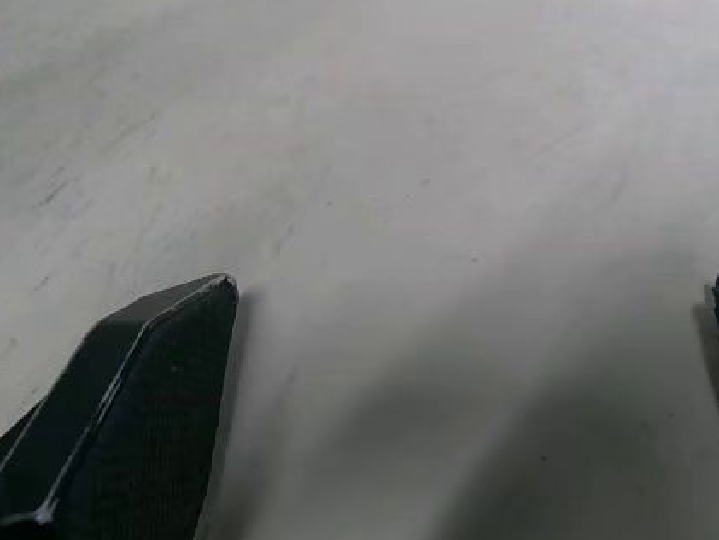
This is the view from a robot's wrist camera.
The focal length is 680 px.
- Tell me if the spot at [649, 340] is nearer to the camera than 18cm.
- Yep
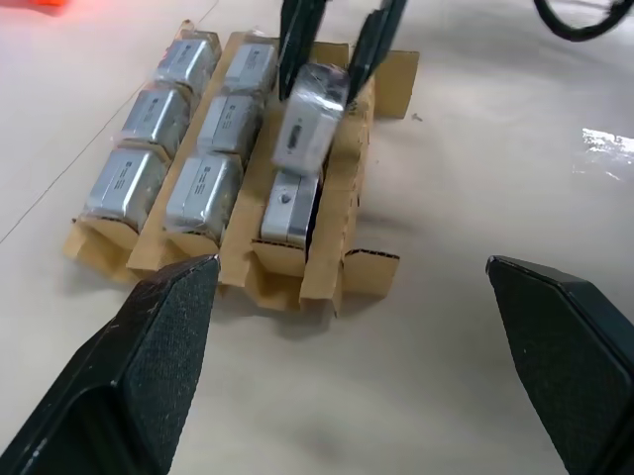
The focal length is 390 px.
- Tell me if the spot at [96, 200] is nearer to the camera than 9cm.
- Nope
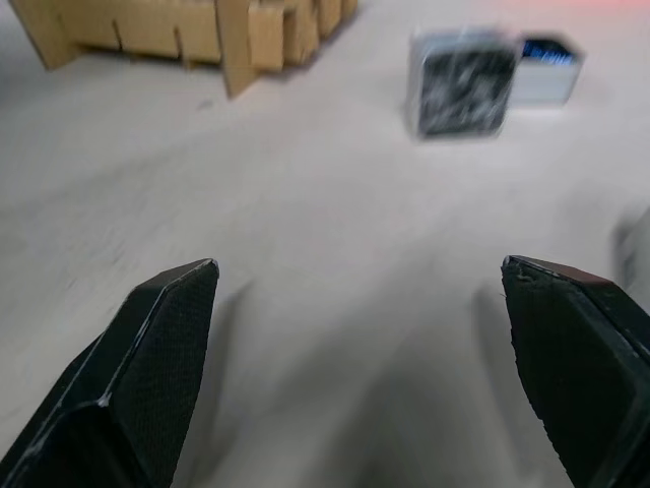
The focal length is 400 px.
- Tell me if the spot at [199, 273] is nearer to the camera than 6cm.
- Nope
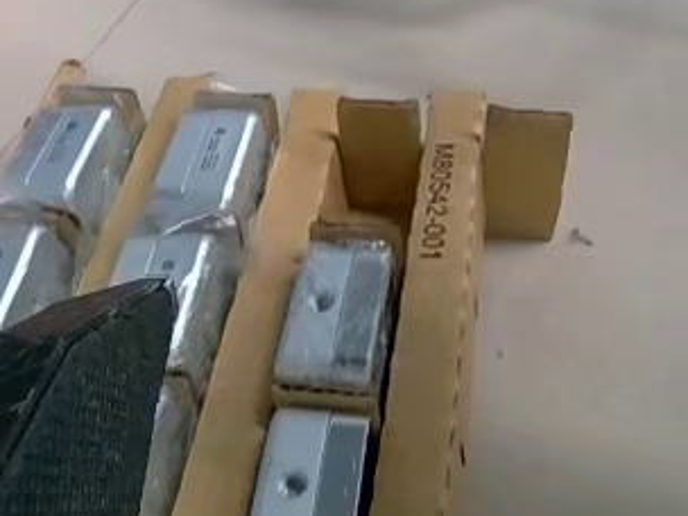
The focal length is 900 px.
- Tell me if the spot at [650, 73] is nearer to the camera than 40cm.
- Yep
